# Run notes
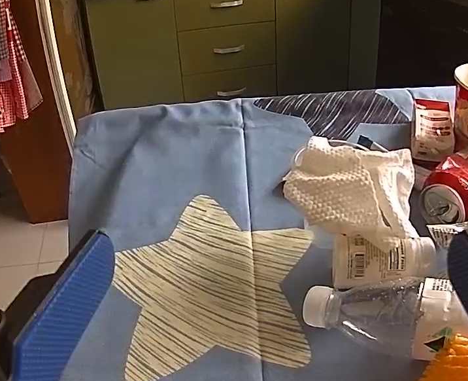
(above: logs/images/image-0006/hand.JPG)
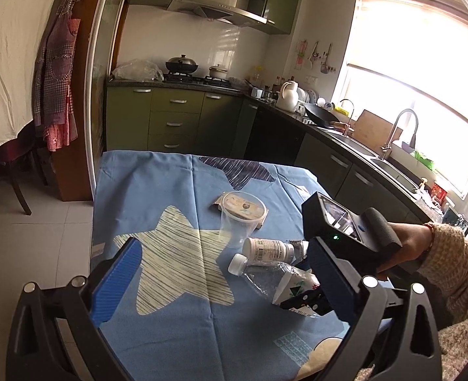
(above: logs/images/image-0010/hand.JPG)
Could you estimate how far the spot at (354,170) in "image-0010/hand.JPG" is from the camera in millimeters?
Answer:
Roughly 920 millimetres.
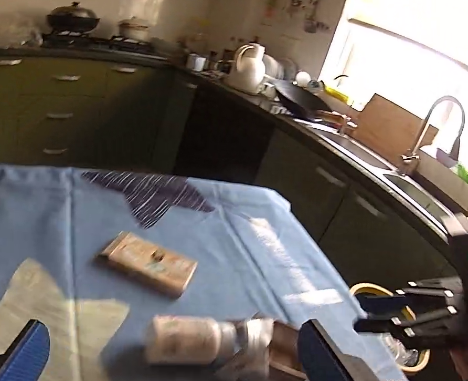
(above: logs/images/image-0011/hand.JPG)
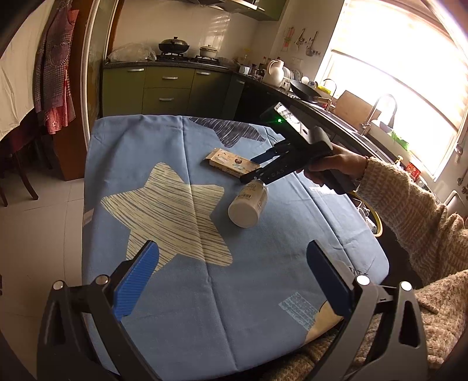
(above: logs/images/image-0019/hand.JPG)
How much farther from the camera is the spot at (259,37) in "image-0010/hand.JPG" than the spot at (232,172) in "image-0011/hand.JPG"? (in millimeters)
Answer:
460 millimetres.
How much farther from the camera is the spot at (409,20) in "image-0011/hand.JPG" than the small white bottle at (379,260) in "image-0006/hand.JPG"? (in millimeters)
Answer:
1038 millimetres.
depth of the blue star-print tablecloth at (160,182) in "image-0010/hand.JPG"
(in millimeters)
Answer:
Roughly 454 millimetres.
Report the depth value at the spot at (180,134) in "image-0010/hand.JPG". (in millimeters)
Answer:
Roughly 1788 millimetres.
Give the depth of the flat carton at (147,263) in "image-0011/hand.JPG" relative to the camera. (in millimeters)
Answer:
Roughly 381 millimetres.
